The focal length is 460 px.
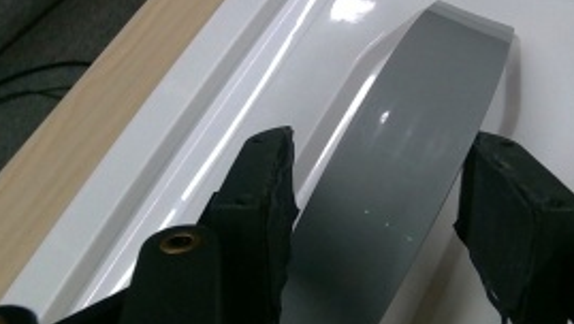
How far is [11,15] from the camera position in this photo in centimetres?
141.7

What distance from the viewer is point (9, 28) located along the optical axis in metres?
1.395

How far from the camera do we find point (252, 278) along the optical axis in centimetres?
8.1

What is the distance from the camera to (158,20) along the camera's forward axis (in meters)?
0.368

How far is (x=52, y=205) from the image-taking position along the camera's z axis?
0.320 metres

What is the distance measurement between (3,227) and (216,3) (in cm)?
21.3

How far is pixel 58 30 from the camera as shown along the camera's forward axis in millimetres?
1346

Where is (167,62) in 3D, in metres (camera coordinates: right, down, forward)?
(-0.086, -0.073, 0.348)

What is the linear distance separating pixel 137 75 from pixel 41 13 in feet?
4.094

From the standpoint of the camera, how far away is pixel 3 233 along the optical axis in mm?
322

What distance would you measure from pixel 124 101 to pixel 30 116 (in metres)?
1.040

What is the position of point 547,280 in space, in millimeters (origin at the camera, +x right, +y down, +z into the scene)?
(43, 19, 72)

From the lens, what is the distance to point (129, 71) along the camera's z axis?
1.161ft

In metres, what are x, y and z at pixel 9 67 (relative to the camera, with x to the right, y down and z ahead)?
(-0.743, -0.258, 1.328)

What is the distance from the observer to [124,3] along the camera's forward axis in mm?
1331

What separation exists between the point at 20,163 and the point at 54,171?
3.0cm
